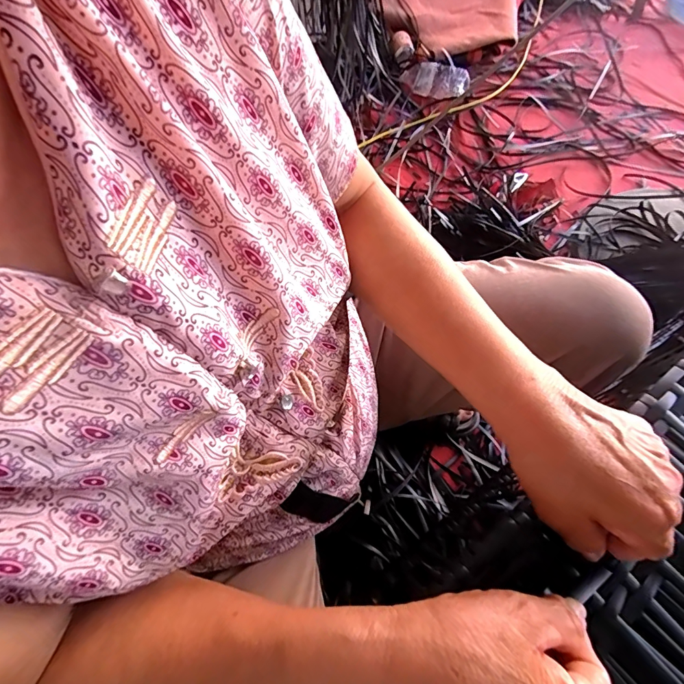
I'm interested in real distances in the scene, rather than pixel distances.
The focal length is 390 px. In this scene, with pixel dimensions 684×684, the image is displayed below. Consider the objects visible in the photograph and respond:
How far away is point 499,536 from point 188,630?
0.682 feet

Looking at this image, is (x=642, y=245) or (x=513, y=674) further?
(x=642, y=245)

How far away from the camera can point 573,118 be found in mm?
1186

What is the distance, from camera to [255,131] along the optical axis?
20.0 centimetres

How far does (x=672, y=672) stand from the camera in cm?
23.9

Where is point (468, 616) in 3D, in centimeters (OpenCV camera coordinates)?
(6.2, 13.6, 19.2)

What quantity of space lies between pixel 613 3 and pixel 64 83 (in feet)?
7.003

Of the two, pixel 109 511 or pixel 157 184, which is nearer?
pixel 157 184

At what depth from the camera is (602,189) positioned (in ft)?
3.352

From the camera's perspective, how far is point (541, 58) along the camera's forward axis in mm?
1339

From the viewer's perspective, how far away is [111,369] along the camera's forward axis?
0.152 m

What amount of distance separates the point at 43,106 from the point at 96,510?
17.2 cm

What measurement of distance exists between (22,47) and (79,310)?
82mm

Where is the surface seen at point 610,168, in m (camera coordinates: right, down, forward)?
(0.757, -0.490, 1.094)

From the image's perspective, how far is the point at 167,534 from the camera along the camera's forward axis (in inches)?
8.48

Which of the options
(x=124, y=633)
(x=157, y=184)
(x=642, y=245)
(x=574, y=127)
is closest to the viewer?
(x=157, y=184)

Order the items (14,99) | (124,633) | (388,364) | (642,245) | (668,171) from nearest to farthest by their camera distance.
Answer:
(14,99) → (124,633) → (388,364) → (642,245) → (668,171)

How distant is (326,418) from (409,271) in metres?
0.123

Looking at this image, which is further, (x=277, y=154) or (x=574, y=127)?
(x=574, y=127)

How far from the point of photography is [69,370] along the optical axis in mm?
144

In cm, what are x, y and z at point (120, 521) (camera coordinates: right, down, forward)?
(-11.3, 9.1, 19.8)

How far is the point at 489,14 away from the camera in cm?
134.9

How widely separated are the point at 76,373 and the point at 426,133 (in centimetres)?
126.3
